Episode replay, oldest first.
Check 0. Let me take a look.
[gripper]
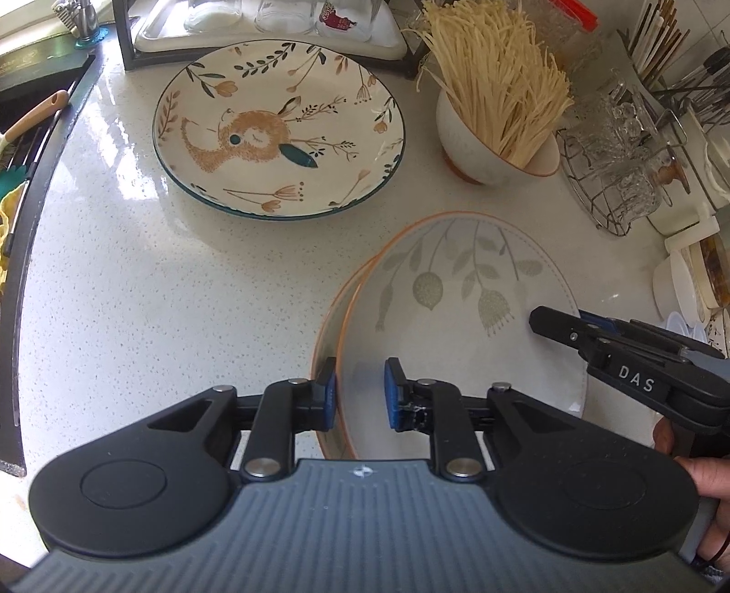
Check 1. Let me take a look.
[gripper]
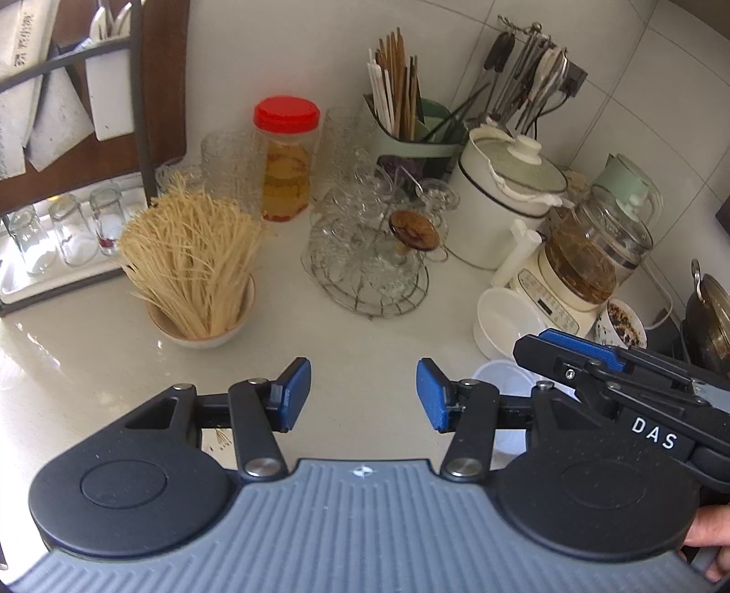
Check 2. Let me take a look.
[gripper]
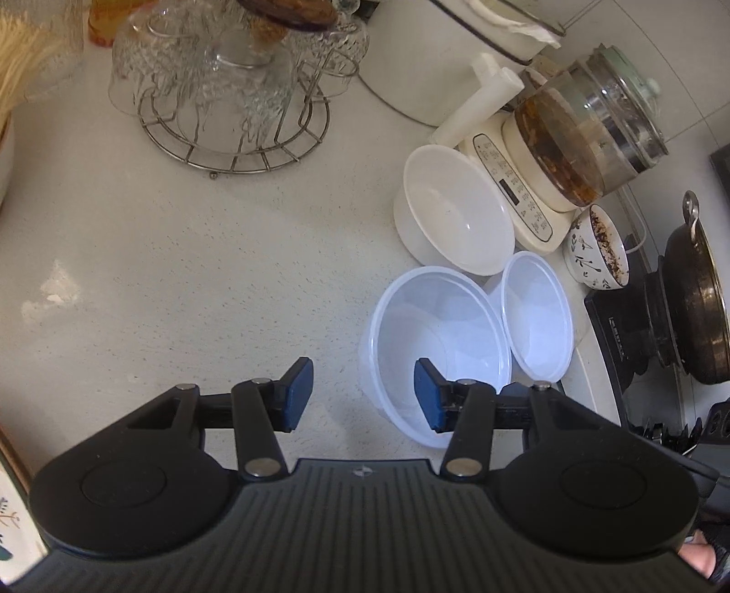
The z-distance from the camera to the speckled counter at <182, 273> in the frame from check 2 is 0.19 m.
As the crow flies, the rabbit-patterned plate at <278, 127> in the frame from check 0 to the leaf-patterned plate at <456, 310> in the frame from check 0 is 0.18 m.
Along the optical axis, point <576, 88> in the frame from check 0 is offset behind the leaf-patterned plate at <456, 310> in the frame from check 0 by 0.17 m.
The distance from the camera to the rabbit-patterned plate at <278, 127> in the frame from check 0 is 0.23 m.
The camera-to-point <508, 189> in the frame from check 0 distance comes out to 0.30 m.
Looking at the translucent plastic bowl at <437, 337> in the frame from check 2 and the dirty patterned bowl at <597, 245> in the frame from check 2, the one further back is the dirty patterned bowl.
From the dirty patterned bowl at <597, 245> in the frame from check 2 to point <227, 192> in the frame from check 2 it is 0.40 m.
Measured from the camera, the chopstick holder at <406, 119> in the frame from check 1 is 0.45 m away.
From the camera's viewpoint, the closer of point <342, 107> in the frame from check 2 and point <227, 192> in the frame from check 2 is point <227, 192> in the frame from check 2.
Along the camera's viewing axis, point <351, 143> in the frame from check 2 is 0.29 m out.
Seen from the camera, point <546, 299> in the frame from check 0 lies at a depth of 0.21 m.
